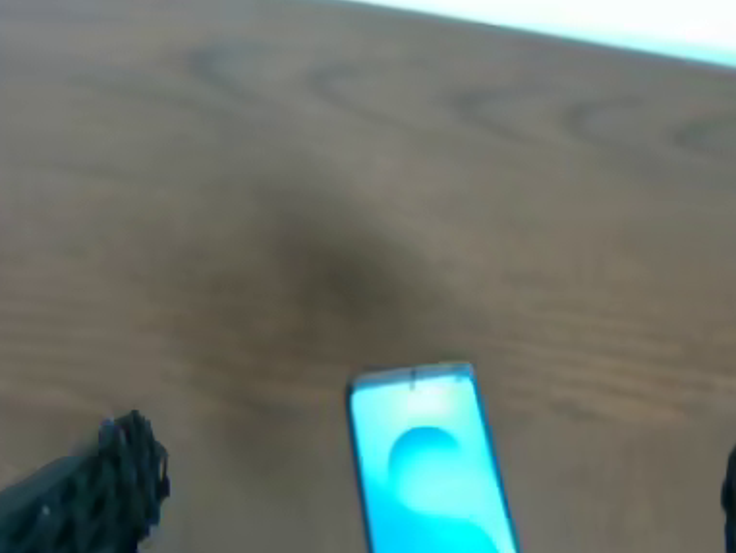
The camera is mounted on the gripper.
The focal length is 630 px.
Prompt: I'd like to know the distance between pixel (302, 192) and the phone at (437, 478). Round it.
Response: 0.20 m

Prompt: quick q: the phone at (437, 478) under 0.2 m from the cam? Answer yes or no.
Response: No

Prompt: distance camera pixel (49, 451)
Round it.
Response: 0.32 m

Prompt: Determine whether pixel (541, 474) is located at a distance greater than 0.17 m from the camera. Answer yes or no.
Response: Yes

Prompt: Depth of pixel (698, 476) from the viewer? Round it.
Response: 0.36 m

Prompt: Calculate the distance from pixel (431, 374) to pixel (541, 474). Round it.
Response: 0.08 m

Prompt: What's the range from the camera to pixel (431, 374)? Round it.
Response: 0.36 m

